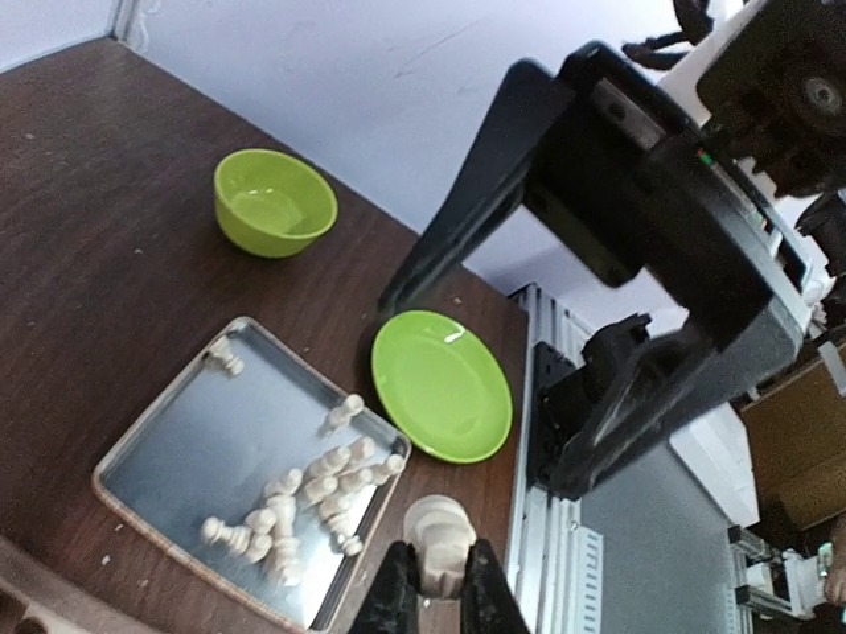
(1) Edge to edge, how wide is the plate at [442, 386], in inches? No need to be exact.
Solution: 6 inches.
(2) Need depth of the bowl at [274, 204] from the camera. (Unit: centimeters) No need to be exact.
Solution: 39 centimeters.
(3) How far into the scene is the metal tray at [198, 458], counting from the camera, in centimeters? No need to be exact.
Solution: 25 centimeters.
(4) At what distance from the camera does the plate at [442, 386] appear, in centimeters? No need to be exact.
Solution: 40 centimeters.
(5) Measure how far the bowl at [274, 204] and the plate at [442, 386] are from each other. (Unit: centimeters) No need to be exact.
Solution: 23 centimeters.
